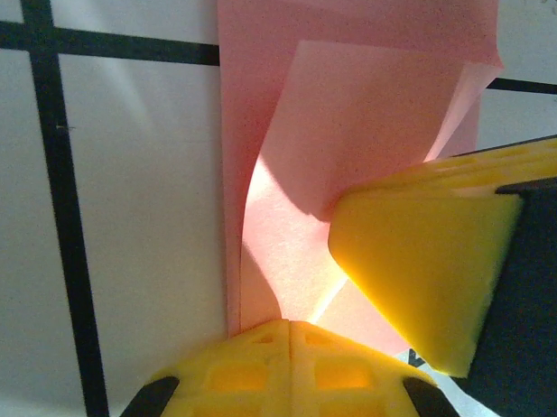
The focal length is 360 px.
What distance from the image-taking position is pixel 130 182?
68 mm

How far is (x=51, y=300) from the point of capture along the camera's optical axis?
64 millimetres

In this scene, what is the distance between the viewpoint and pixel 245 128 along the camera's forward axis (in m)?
0.078

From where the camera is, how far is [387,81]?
0.310 ft

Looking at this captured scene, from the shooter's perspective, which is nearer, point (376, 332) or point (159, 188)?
point (159, 188)

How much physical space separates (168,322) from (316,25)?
7.5 cm

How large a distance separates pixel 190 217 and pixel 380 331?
0.077 m

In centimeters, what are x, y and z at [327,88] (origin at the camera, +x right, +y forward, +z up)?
(1.2, 8.5, 2.9)

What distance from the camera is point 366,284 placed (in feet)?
0.249

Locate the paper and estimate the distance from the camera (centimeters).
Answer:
[354, 116], 9.0 centimeters

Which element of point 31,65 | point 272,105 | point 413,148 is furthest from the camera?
point 413,148

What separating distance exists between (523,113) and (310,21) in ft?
0.354

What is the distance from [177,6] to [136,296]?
57 mm

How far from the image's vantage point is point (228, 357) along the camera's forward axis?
2.81 inches

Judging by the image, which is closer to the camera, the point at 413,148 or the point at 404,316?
the point at 404,316

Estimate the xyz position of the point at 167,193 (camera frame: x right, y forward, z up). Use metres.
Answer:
(-0.022, 0.072, 0.003)

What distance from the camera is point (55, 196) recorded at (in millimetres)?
62

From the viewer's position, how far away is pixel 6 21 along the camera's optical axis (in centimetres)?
5.4
